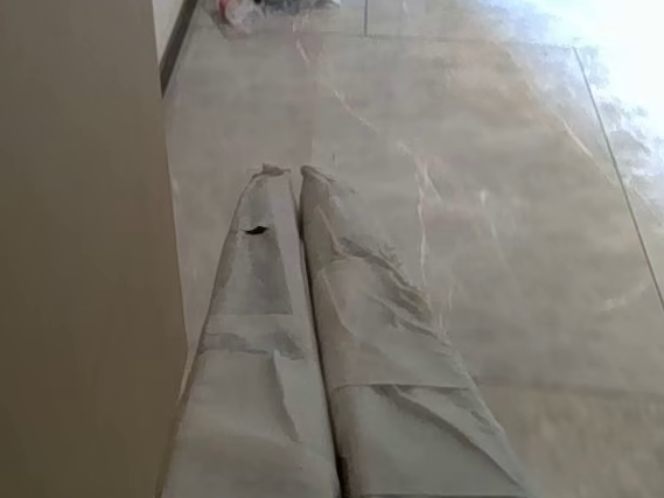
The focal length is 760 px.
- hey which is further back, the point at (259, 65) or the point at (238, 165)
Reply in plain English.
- Comparing how far the point at (259, 65) and the point at (238, 165) are from the camera, the farther is the point at (259, 65).
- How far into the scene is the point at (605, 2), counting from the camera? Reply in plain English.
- The depth at the point at (605, 2) is 169cm.
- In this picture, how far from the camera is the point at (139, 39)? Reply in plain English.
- In this image, the depth of the point at (139, 39) is roughly 57cm.
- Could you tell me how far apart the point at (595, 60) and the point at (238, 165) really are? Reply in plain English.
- The real-world distance between the point at (595, 60) and the point at (238, 165) is approximately 75cm.
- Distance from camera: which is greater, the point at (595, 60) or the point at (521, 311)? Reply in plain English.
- Of the two, the point at (595, 60) and the point at (521, 311), the farther is the point at (595, 60).
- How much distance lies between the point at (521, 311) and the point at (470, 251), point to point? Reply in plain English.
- The segment joining the point at (521, 311) and the point at (470, 251) has a length of 12cm.
